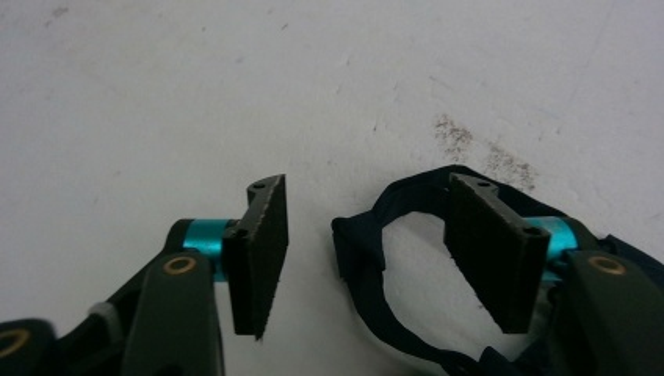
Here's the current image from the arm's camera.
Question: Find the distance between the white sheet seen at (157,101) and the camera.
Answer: approx. 16.5 centimeters

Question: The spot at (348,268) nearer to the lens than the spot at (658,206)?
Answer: yes

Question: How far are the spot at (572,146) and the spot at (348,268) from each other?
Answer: approx. 12.2 centimeters

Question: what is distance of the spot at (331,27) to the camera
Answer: approx. 18.6 centimeters

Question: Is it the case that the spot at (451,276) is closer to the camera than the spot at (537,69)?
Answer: yes

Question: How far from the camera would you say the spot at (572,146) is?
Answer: approx. 15.7 centimeters

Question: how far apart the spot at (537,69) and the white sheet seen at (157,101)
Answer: approx. 19.3 centimeters

